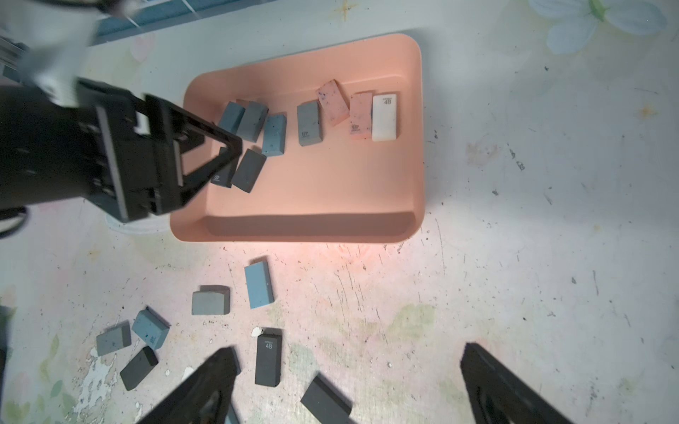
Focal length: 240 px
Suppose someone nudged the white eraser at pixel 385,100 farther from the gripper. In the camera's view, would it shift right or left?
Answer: Right.
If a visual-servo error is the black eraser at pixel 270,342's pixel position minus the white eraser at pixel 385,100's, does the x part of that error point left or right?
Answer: Left.
